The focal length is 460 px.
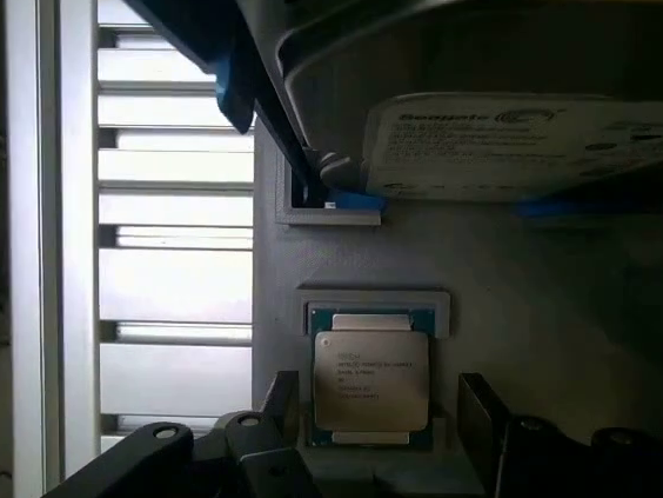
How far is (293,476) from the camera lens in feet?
0.267

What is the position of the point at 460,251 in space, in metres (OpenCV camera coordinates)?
(0.050, 0.001, 0.178)

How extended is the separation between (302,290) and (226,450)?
79 millimetres

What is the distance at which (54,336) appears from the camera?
0.643 feet

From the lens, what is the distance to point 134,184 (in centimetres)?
19.2

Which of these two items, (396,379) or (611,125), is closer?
(611,125)

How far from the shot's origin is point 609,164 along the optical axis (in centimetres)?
9.7

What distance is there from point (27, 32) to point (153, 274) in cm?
11.0

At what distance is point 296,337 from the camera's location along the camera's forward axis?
0.181 m

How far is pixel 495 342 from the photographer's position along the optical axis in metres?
0.179

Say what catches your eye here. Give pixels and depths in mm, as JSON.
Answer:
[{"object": "cpu", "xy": [372, 380], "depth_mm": 168}]

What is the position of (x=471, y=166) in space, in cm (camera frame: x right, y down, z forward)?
(3.2, -1.8, 10.4)

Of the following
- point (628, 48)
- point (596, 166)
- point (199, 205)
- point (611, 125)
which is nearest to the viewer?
point (628, 48)

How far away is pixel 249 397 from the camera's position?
191 mm

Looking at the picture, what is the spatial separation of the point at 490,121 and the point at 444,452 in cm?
15.1

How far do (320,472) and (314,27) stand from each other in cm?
17.6

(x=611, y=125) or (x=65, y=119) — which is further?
(x=65, y=119)

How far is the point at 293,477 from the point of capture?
0.266 feet
